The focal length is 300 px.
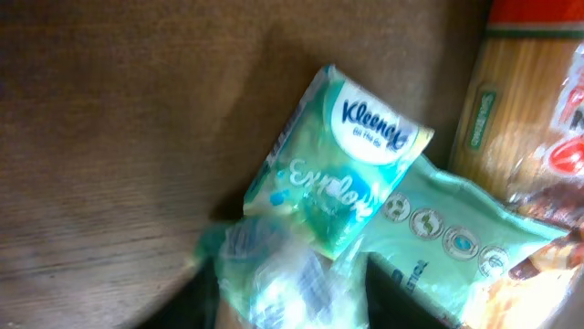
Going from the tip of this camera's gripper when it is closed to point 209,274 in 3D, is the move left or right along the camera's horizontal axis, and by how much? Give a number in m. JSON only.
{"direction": "left", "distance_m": 0.021}

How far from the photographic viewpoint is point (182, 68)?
0.128 m

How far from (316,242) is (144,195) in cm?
8.9

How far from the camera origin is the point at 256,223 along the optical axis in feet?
0.384

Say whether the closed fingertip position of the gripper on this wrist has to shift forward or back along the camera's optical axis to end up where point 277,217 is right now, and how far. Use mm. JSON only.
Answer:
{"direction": "forward", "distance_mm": 20}

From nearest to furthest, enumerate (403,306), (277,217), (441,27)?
(403,306) < (277,217) < (441,27)

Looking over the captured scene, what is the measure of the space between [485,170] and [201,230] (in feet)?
0.479

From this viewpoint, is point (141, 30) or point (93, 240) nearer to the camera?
point (141, 30)

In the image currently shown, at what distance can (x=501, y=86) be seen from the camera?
12.9 cm

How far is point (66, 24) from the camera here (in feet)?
0.379

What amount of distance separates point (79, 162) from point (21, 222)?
0.044 metres

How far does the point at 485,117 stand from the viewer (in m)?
0.136

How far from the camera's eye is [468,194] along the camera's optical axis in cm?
13.5

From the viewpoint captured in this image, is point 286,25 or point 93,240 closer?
point 286,25

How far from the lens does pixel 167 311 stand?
0.204ft

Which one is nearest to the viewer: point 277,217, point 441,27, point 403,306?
point 403,306

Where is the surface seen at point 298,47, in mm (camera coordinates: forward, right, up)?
(132, 2, 52)

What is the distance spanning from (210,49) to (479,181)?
0.141 meters

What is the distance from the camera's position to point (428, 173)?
0.138 metres

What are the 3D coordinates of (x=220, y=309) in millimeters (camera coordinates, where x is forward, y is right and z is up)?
(87, -22, -43)

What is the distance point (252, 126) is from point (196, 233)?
0.214 feet

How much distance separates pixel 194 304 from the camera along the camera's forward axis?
6.7 centimetres

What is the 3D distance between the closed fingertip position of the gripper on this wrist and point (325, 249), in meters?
0.023

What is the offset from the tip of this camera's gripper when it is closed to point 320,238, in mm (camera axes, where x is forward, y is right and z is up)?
(17, 11, 6)

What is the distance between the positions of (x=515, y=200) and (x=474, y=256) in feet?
0.115

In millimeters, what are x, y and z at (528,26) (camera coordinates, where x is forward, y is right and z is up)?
(118, 94, 55)
